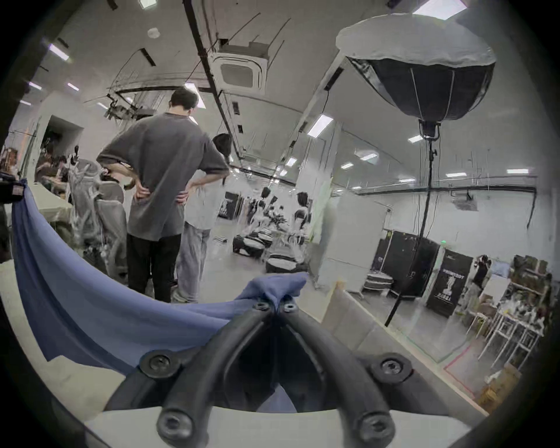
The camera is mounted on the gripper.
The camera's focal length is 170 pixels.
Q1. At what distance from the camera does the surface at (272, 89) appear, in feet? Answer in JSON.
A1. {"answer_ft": 13.7}

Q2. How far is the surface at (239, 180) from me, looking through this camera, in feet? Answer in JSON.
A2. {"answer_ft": 21.4}

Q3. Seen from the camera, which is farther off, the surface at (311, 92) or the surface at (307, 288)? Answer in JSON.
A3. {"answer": "surface at (311, 92)"}

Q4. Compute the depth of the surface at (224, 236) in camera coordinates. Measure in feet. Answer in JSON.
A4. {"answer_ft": 14.5}

